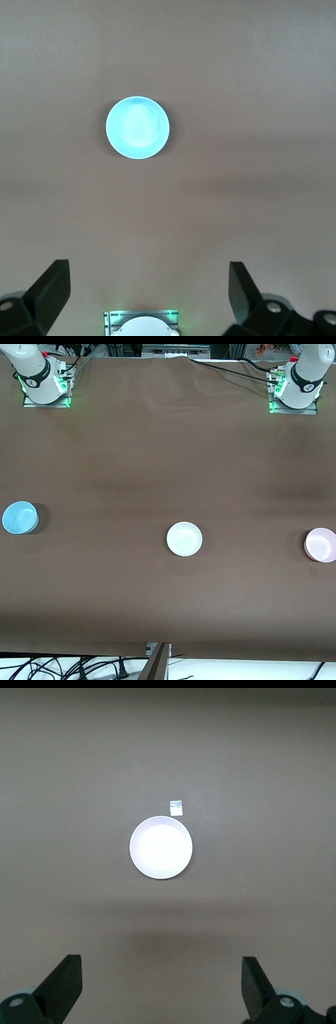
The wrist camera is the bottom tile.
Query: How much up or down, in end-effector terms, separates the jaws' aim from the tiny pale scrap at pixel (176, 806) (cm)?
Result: 13.4 cm up
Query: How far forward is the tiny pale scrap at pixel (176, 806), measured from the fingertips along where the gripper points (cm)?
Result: 40.4 cm
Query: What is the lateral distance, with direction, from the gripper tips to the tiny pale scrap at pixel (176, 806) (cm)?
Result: 0.3 cm to the right
